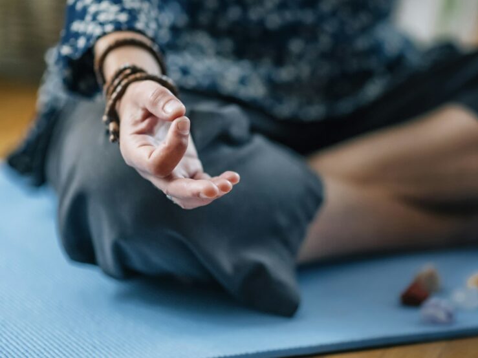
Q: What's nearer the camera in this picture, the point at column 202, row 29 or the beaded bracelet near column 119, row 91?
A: the beaded bracelet near column 119, row 91
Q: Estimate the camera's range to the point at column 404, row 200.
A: about 1.5 m
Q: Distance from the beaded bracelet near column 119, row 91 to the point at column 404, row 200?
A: about 0.5 m
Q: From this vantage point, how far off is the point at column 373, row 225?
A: about 1.4 m
